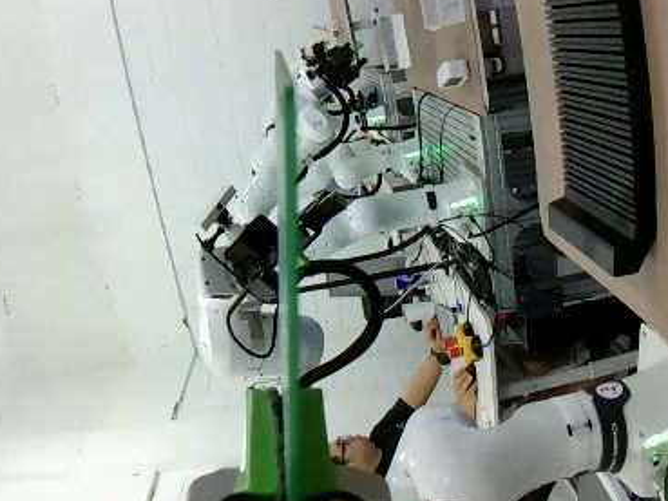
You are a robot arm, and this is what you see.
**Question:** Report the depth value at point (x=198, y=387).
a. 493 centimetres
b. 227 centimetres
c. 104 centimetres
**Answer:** a

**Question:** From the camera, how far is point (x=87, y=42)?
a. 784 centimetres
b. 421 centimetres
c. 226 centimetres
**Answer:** b

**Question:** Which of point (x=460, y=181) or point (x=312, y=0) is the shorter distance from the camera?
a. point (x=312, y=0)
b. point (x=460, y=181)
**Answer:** b

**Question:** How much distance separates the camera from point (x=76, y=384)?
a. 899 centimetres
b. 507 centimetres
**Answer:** b

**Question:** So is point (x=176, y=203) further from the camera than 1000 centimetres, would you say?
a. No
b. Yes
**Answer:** a

